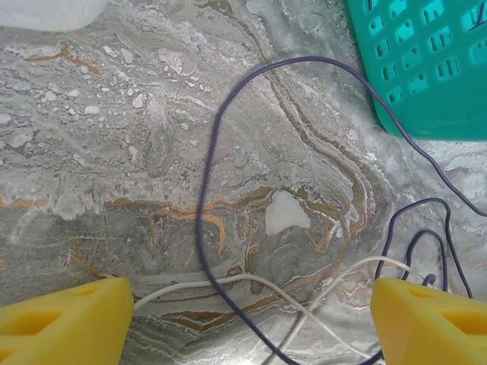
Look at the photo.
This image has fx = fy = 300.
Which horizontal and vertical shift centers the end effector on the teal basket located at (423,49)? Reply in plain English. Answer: 6.4 centimeters to the right and 6.9 centimeters up to line up with the teal basket.
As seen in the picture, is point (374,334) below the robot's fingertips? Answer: Yes.
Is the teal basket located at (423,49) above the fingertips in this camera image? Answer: Yes.
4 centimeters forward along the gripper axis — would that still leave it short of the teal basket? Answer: Yes
